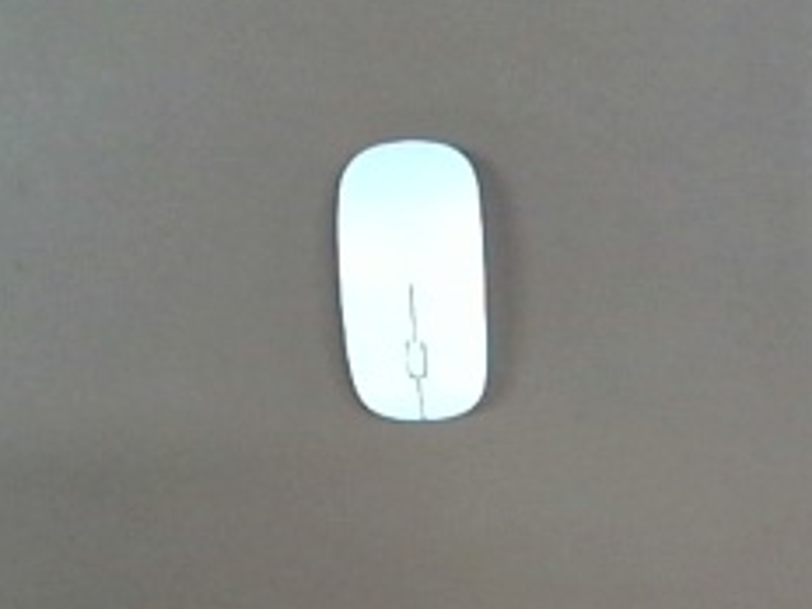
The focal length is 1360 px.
Input: Can you estimate how wide the mouse actually is? (in centimetres)
Output: Around 5.8 centimetres, I'd say.
Input: Work out how long the mouse is. (in centimetres)
Output: That's around 11.3 centimetres.
Input: Tell me the distance between the camera and the mouse. (in centimetres)
Output: It's 54.5 centimetres away.
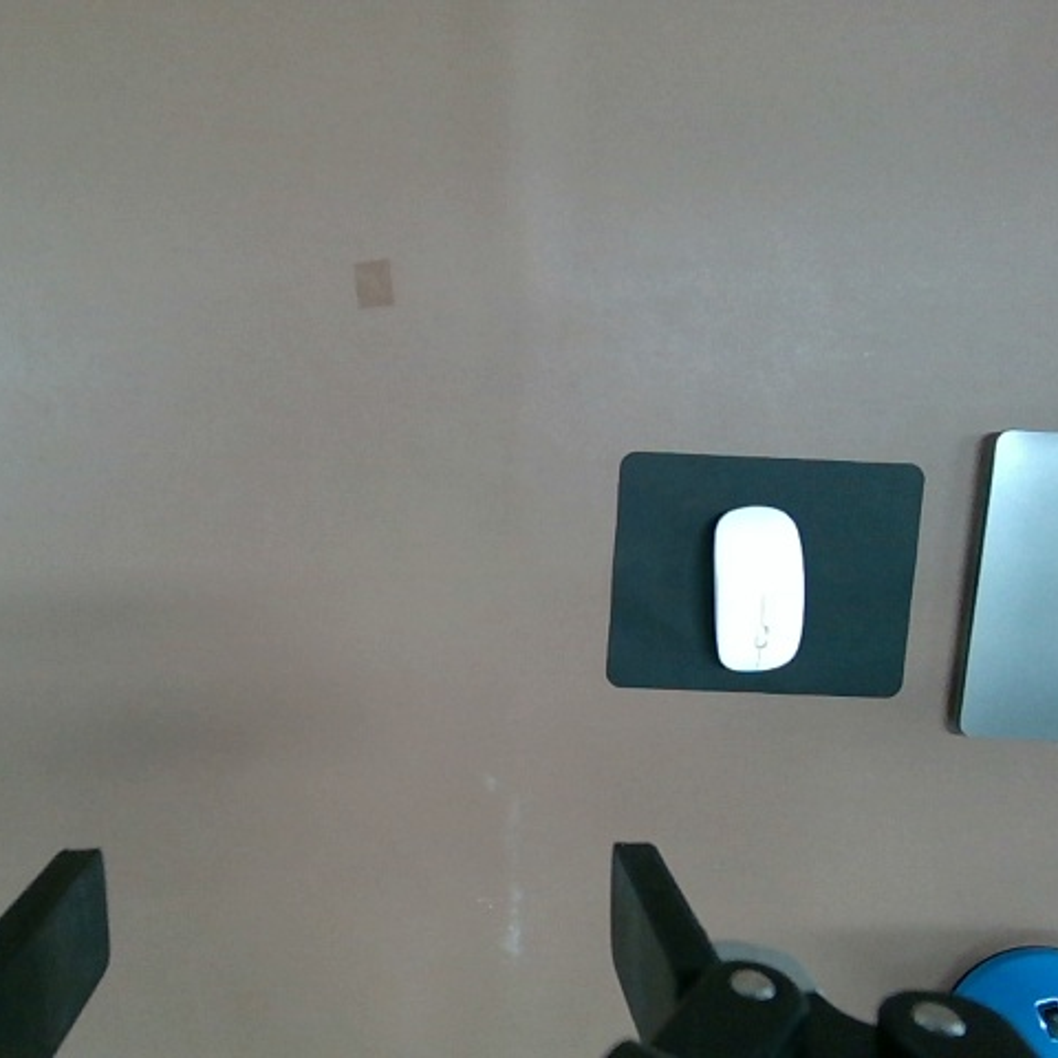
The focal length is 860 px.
Input: Can you estimate how wide the white mouse actually is? (in centimetres)
Output: Around 5.9 centimetres, I'd say.
Input: Work out how long the white mouse is. (in centimetres)
Output: That's around 10.9 centimetres.
Input: Tell me the distance between the camera and the white mouse. (in centimetres)
Output: It's 55.9 centimetres away.
